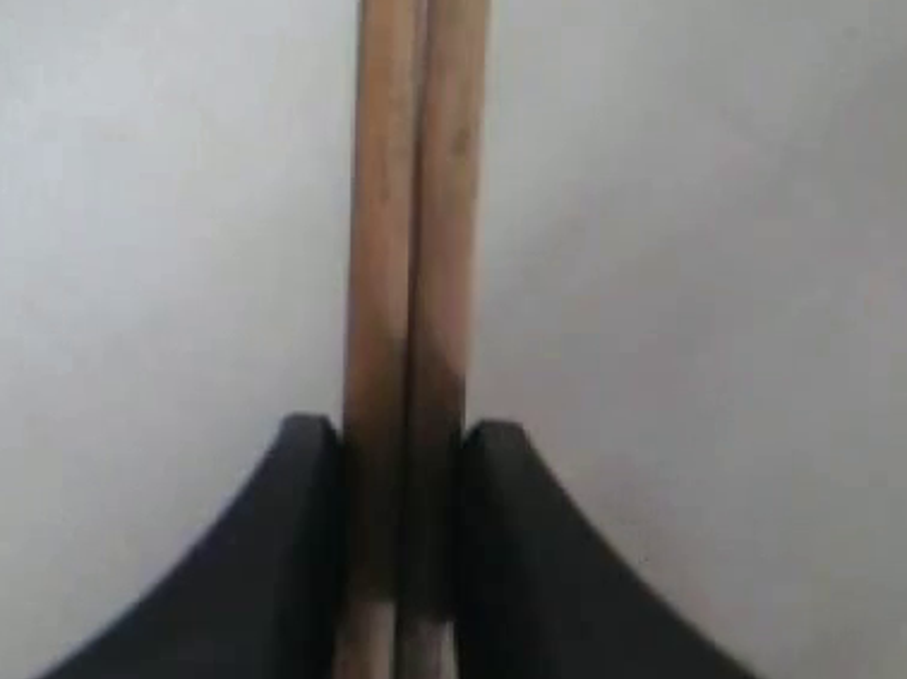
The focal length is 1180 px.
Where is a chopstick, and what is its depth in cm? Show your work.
Location: (421, 77)
Endpoints: (354, 253), (474, 259)
Apparent span = √((474 − 354)² + (259 − 253)²) = 120 px
True span ≈ 1.2 cm
Depth = focal length × true span ÷ apparent span = 1180 × 1.2 ÷ 120 = 11.8 cm
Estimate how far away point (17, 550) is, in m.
0.22
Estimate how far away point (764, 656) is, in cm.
22.8
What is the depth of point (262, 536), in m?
0.09
